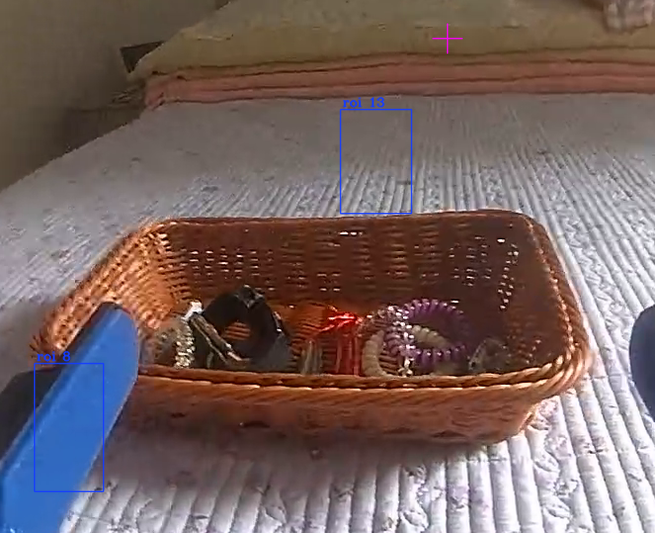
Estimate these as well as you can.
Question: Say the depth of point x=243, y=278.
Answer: 45 cm

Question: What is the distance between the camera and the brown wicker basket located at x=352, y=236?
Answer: 42 cm

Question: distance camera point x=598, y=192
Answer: 61 cm

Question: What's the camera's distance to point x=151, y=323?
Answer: 42 cm

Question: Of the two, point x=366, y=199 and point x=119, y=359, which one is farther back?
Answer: point x=366, y=199

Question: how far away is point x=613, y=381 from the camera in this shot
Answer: 33 cm

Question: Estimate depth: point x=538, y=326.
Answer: 32 cm

